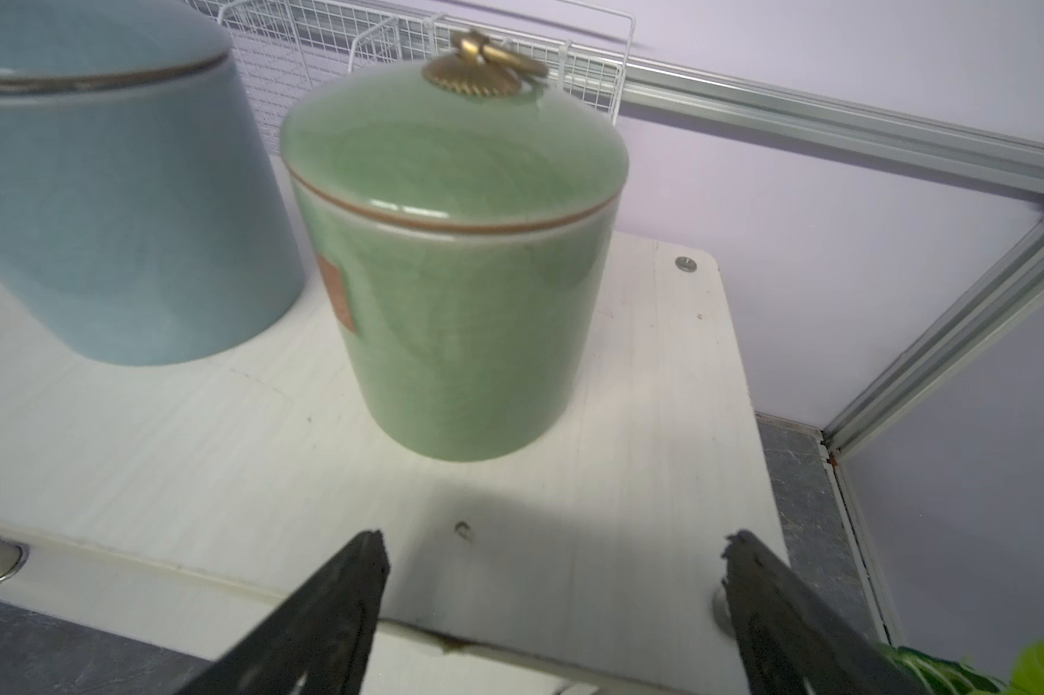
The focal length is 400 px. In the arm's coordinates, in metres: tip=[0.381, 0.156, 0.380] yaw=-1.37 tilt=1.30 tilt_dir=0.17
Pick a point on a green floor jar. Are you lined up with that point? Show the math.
Green floor jar: at (459, 171)
Going straight down, the gripper lands at: (543, 589)
Gap right in the picture ~ -0.027 m
Gap up in the picture ~ 0.038 m
Picture right, in the arm's axes = (cos(yaw), sin(yaw)) = (cos(-1.37), sin(-1.37)) = (0.199, -0.980)
Picture up, in the arm's axes = (-sin(yaw), cos(yaw)) = (0.980, 0.199)
Move = gap right * picture right + gap up * picture up = -0.027 * (0.199, -0.980) + 0.038 * (0.980, 0.199) = (0.032, 0.034) m
Target = tip + move = (0.381, 0.156) + (0.032, 0.034) = (0.413, 0.190) m
Distance to move = sqrt(0.032**2 + 0.034**2) = 0.047 m
Lined up (within 0.02 m)? 0.047 >= 0.02, so no
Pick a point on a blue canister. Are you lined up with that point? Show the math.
Blue canister: at (137, 235)
Going straight down, the gripper lands at: (543, 589)
Gap right in the picture ~ -0.123 m
Gap up in the picture ~ 0.063 m
Picture right, in the arm's axes = (cos(yaw), sin(yaw)) = (cos(-1.37), sin(-1.37)) = (0.199, -0.980)
Picture up, in the arm's axes = (-sin(yaw), cos(yaw)) = (0.980, 0.199)
Move = gap right * picture right + gap up * picture up = -0.123 * (0.199, -0.980) + 0.063 * (0.980, 0.199) = (0.037, 0.133) m
Target = tip + move = (0.381, 0.156) + (0.037, 0.133) = (0.418, 0.289) m
Distance to move = sqrt(0.037**2 + 0.133**2) = 0.138 m
Lined up (within 0.02 m)? 0.138 >= 0.02, so no
